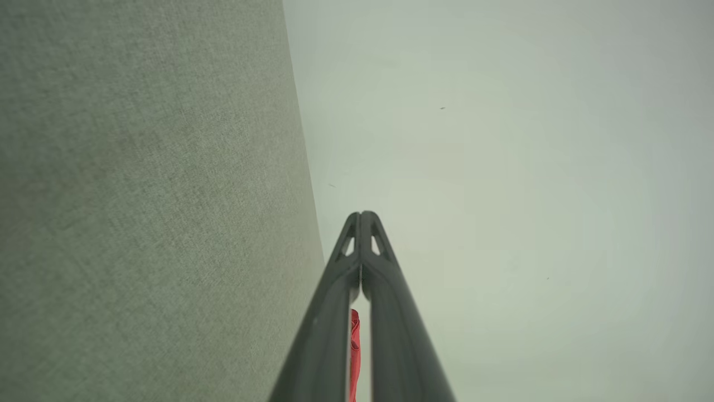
[request] What depth would a depth sensor at the camera report for the surface at (557,99), in inches? Roughly is fine.
[reply] Depth: 17 inches.
